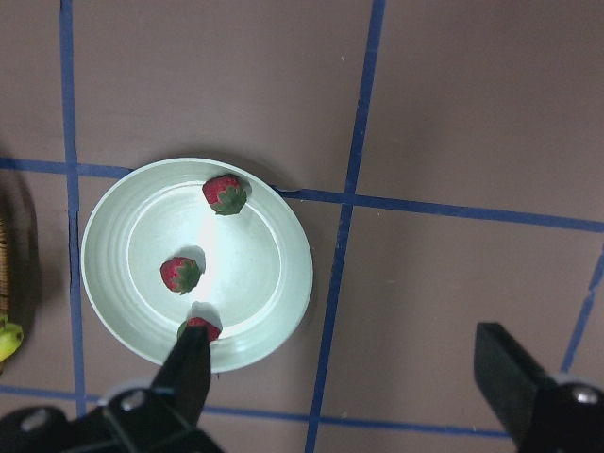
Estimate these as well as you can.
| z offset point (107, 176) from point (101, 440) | 283 mm |
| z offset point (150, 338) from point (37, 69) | 53 mm |
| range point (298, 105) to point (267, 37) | 56 mm |
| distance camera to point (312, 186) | 379 mm |
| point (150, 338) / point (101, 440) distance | 331 mm |
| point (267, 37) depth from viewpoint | 343 mm |
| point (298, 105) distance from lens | 358 mm |
